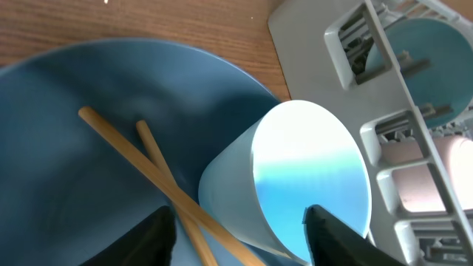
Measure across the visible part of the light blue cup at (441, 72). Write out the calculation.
Actual size: about 9.8 cm
Opposite edges: (420, 18), (458, 114)
Size in pixels = sqrt((458 - 420)^2 + (114 - 18)^2) = 103 px
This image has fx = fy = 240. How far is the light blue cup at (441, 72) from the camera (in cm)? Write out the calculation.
Depth = focal length * actual size / size in pixels = 240 * 9.8 / 103 = 22.8 cm
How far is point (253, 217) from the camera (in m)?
0.095
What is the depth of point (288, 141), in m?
0.146
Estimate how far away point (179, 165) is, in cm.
16.6
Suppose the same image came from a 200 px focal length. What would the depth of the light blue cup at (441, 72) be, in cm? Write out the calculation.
Depth = focal length * actual size / size in pixels = 200 * 9.8 / 103 = 19.0 cm
